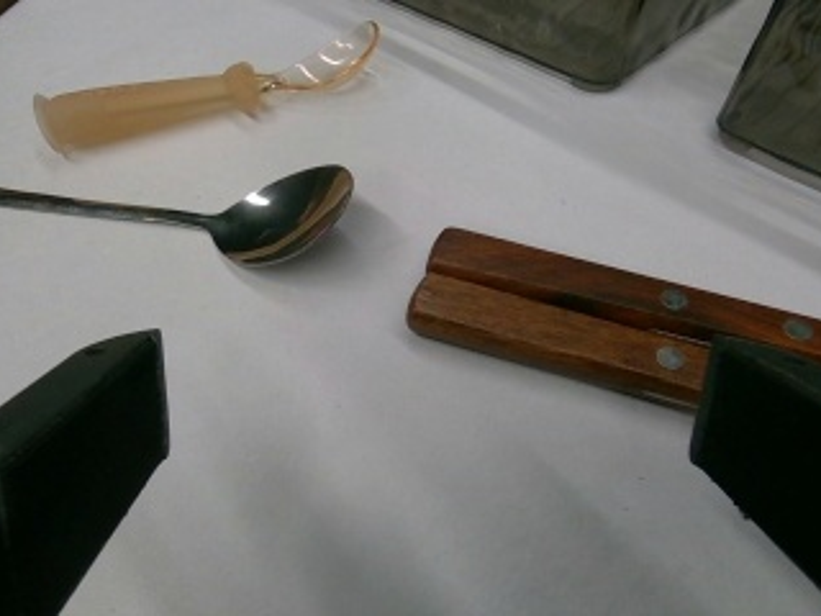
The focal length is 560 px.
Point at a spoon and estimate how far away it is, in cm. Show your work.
Pixel: (85, 119)
Edge pixels: (41, 128), (371, 54)
Apparent size = sqrt((371 - 41)**2 + (128 - 54)**2) = 338 px
Actual size ~ 12.3 cm
Depth = focal length * actual size / apparent size = 560 * 12.3 / 338 = 20.4 cm
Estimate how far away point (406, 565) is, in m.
0.11
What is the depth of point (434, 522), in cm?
11.7
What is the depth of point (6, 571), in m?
0.05
